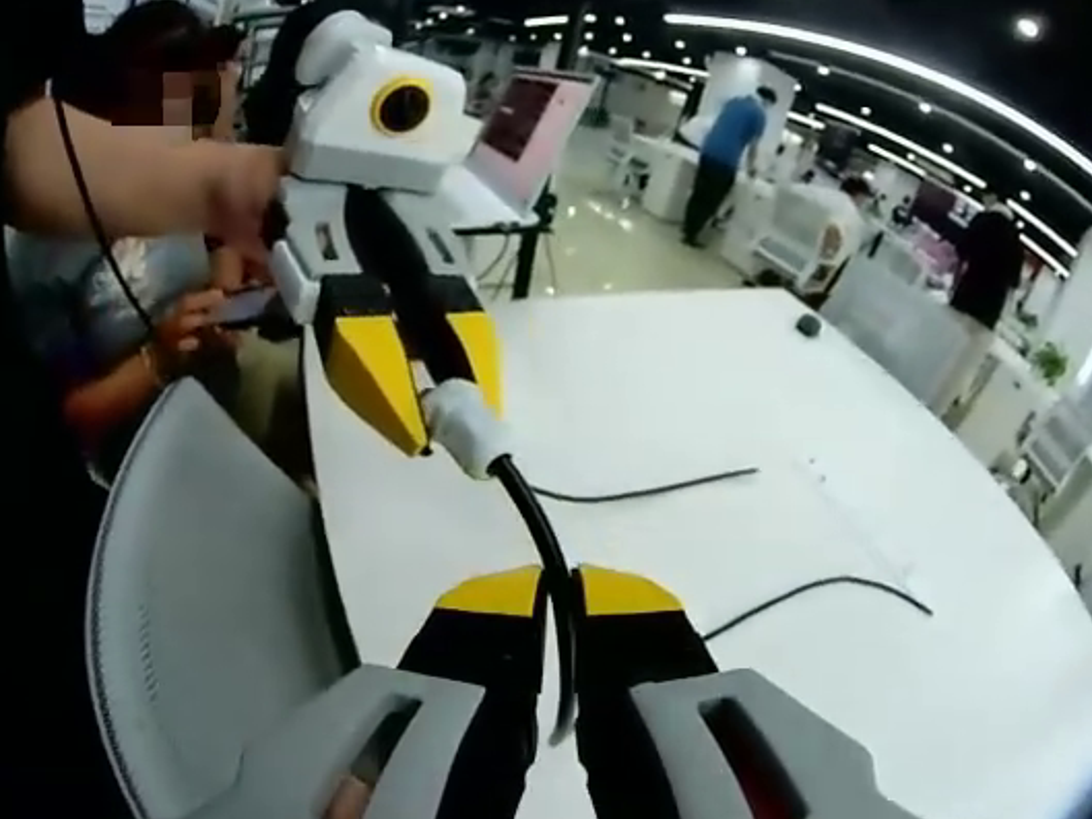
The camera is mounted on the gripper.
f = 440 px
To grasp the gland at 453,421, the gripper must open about 0.018 m.
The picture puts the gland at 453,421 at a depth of 0.124 m.
